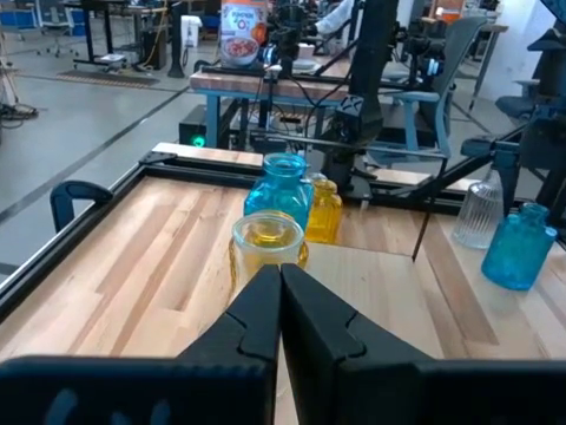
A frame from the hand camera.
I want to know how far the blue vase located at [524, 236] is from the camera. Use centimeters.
Somewhere near 48.7 centimeters.
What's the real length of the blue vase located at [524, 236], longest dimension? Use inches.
My estimate is 4.5 inches.
